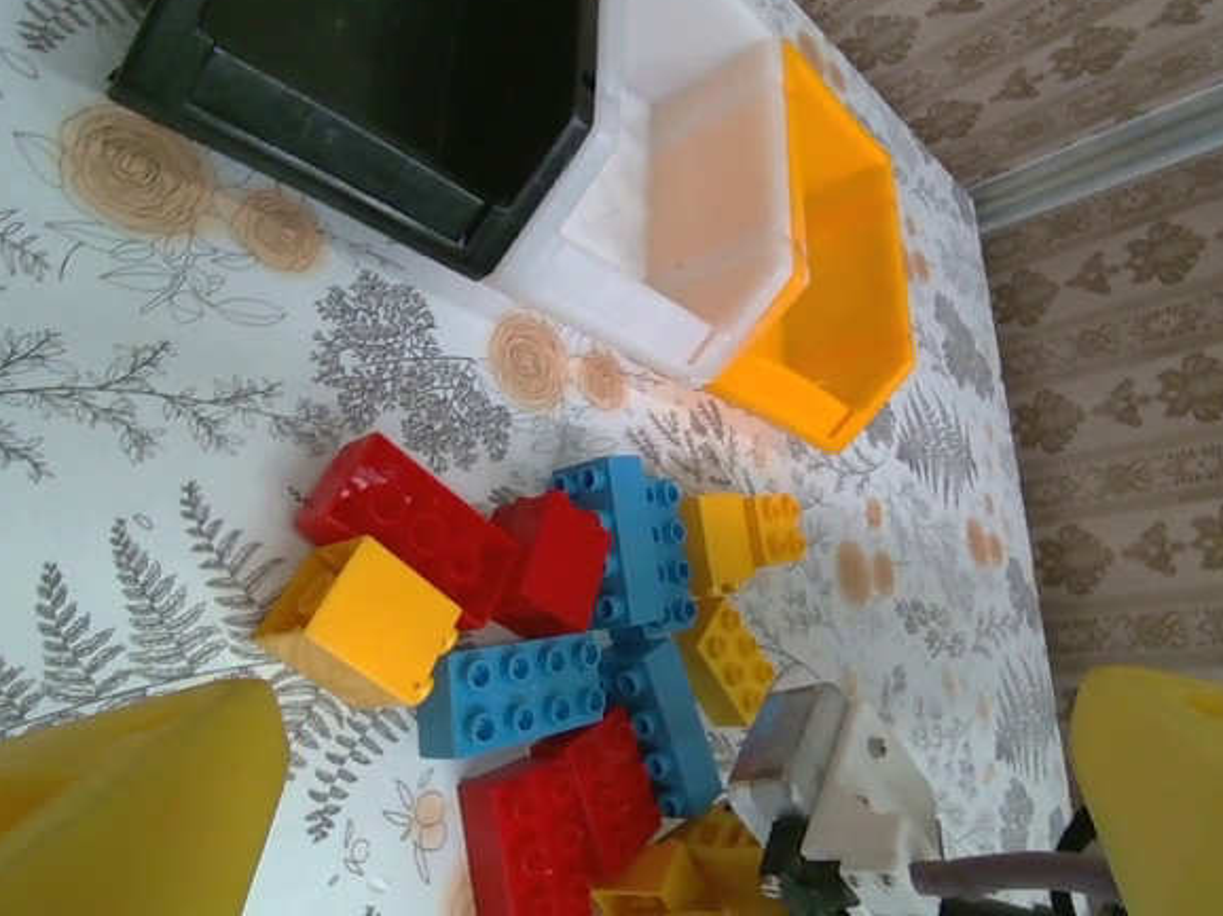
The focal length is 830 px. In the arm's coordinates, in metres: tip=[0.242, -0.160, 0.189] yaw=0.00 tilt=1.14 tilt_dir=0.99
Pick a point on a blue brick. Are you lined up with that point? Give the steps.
Blue brick: pixel (523, 692)
Where the gripper would land if lowered vertically: (118, 745)
Offset right in the image ≈ 0.110 m
Offset up in the image ≈ 0.017 m
Image right, in the arm's axes = (cos(yaw), sin(yaw)) = (cos(0.00), sin(0.00)) = (1.000, 0.000)
Image up, in the arm's axes = (-sin(yaw), cos(yaw)) = (0.000, 1.000)
Move = offset right × image right + offset up × image up = 0.110 × (1.000, 0.000) + 0.017 × (0.000, 1.000) = (0.110, 0.017) m
Goal = tip + move = (0.242, -0.160) + (0.110, 0.017) = (0.352, -0.143) m
Distance to move = √(0.110² + 0.017²) = 0.111 m
Lined up (within 0.02 m)? 0.111 ≥ 0.02, so no
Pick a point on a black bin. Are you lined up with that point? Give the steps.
Black bin: pixel (384, 53)
Where the gripper would land if lowered vertically: (118, 745)
Offset right in the image ≈ 0.031 m
Offset up in the image ≈ 0.242 m
Image right, in the arm's axes = (cos(yaw), sin(yaw)) = (cos(0.00), sin(0.00)) = (1.000, 0.000)
Image up, in the arm's axes = (-sin(yaw), cos(yaw)) = (0.000, 1.000)
Move = offset right × image right + offset up × image up = 0.031 × (1.000, 0.000) + 0.242 × (0.000, 1.000) = (0.031, 0.242) m
Goal = tip + move = (0.242, -0.160) + (0.031, 0.242) = (0.273, 0.082) m
Distance to move = √(0.031² + 0.242²) = 0.244 m
Lined up (within 0.02 m)? 0.244 ≥ 0.02, so no
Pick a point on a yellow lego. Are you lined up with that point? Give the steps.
Yellow lego: pixel (360, 625)
Where the gripper would land if lowered vertically: (118, 745)
Offset right in the image ≈ 0.041 m
Offset up in the image ≈ 0.030 m
Image right, in the arm's axes = (cos(yaw), sin(yaw)) = (cos(0.00), sin(0.00)) = (1.000, 0.000)
Image up, in the arm's axes = (-sin(yaw), cos(yaw)) = (0.000, 1.000)
Move = offset right × image right + offset up × image up = 0.041 × (1.000, 0.000) + 0.030 × (0.000, 1.000) = (0.041, 0.030) m
Goal = tip + move = (0.242, -0.160) + (0.041, 0.030) = (0.283, -0.130) m
Distance to move = √(0.041² + 0.030²) = 0.051 m
Lined up (within 0.02 m)? 0.051 ≥ 0.02, so no
